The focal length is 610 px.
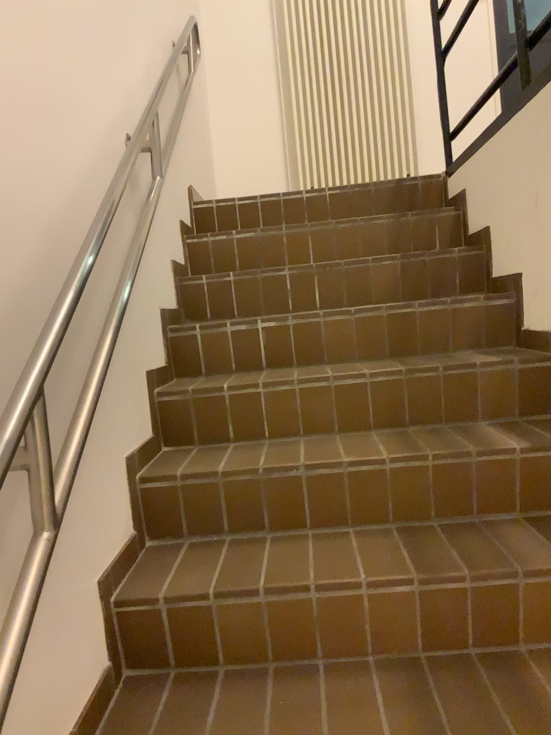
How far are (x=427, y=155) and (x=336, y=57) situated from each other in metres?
0.84

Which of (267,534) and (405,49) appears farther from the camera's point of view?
(405,49)

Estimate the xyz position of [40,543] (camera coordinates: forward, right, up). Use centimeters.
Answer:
(83, -32, -25)

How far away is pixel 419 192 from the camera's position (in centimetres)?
281

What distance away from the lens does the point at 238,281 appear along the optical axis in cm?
237

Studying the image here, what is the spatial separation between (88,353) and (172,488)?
49 cm

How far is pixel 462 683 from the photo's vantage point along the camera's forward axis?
45.7 inches

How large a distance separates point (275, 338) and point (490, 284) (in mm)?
790

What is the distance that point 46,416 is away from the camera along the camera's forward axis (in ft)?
3.31

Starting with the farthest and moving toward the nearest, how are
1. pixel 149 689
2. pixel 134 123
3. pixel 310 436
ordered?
pixel 134 123 > pixel 310 436 > pixel 149 689

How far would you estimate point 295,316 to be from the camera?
215 centimetres

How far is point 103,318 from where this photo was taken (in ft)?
4.49

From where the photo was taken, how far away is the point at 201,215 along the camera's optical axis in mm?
2893

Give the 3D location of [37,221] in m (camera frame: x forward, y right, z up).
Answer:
(1.10, -0.43, 0.25)

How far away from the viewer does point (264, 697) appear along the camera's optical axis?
1.18 metres

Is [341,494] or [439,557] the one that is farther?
[341,494]

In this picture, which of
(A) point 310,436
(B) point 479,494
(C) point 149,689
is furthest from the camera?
(A) point 310,436

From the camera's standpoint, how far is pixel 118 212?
162 cm

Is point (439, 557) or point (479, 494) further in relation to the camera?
point (479, 494)

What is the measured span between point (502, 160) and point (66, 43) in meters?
1.36

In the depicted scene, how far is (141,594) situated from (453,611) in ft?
2.16

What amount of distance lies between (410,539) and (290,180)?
303 centimetres

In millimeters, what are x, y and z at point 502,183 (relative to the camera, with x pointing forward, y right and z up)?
(2016, 751, 579)
